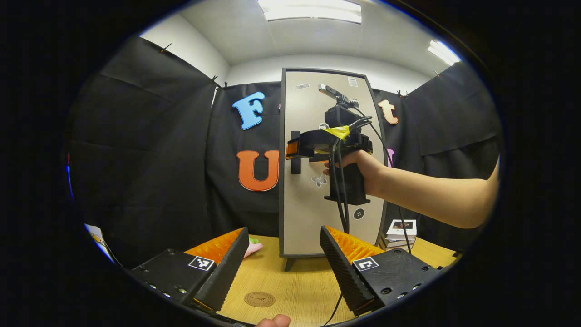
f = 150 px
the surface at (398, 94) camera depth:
36.4 in.
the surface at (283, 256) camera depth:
16.5 in.
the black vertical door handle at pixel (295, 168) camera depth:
17.3 in.
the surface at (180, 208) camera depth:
26.3 in.
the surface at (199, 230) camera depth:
29.9 in.
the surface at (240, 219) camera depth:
34.4 in.
